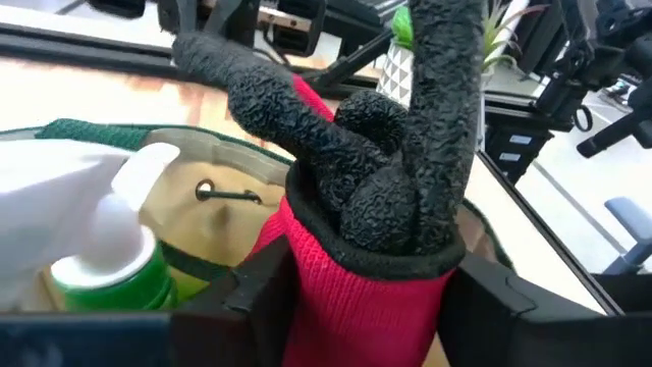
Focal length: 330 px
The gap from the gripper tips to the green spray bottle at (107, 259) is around 78 millimetres.
